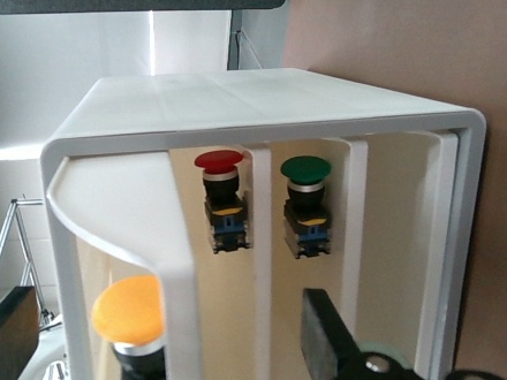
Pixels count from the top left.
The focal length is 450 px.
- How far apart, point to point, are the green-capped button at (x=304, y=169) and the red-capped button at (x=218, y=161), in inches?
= 2.7
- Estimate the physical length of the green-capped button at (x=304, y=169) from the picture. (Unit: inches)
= 1.4
